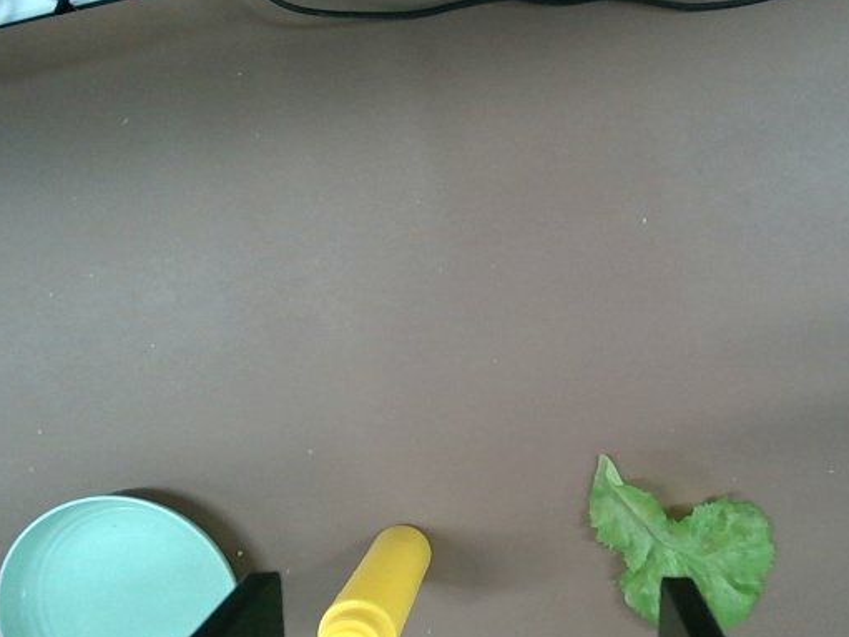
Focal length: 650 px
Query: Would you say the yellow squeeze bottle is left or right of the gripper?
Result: Left.
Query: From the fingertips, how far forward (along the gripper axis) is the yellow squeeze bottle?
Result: About 7.9 inches.
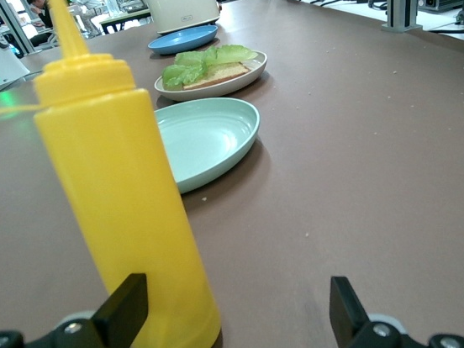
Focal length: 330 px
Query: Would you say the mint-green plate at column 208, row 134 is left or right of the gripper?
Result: Left.
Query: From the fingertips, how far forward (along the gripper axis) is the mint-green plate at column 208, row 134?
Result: About 9.6 inches.
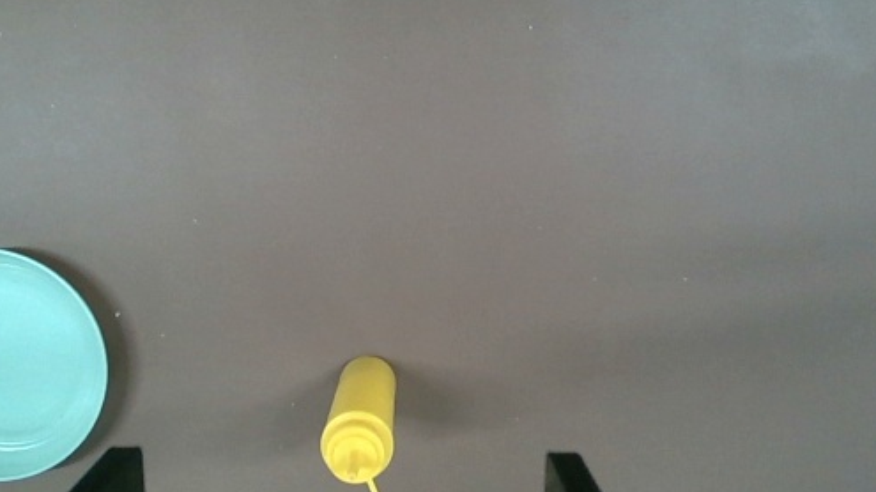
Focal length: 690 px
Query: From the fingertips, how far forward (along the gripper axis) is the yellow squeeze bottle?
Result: About 10.3 inches.
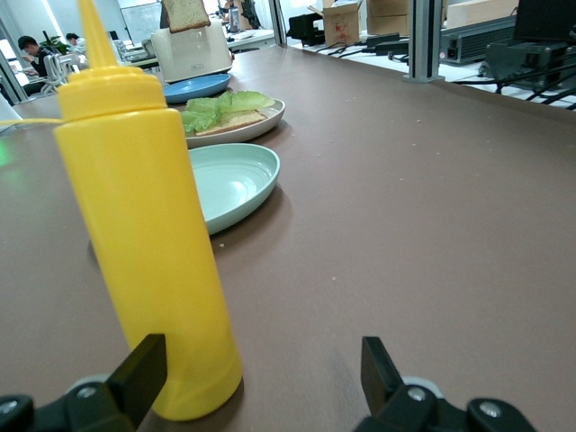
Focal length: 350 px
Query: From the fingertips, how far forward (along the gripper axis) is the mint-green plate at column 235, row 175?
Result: About 9.9 inches.
